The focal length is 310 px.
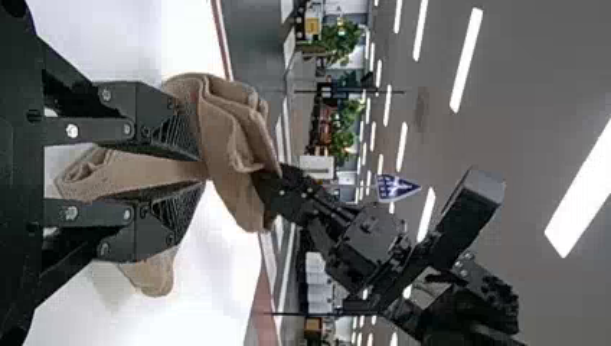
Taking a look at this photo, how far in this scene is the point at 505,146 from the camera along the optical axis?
3105 mm

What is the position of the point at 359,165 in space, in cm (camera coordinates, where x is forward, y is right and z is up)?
(1178.2, 202.5, 25.0)

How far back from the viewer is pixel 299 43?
27.749ft

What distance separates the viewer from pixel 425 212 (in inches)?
218.11

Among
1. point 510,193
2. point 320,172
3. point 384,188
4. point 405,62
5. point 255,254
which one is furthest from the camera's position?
point 320,172

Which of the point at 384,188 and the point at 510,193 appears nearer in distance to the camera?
the point at 510,193

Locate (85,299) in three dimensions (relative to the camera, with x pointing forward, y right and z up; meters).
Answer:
(0.273, -0.194, -0.113)

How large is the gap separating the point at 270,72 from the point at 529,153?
3.691 metres

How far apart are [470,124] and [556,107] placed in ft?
4.932

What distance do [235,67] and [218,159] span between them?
319.9 cm

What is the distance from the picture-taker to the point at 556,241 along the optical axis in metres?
2.306

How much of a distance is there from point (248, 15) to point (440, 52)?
301.1 centimetres

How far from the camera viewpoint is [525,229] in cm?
278.8

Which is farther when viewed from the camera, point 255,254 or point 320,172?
point 320,172

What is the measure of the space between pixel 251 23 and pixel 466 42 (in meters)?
2.664

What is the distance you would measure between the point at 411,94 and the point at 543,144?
13.519 feet

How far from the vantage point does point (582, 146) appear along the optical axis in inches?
84.06

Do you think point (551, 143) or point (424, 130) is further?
point (424, 130)

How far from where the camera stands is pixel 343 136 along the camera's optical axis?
457.32 inches

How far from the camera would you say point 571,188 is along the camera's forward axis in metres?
2.180

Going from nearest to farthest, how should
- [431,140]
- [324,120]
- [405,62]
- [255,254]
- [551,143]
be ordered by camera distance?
1. [255,254]
2. [551,143]
3. [431,140]
4. [405,62]
5. [324,120]

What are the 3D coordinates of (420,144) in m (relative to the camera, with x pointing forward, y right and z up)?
(5.846, 2.143, 0.503)

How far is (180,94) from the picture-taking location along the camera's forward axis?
31.9 centimetres
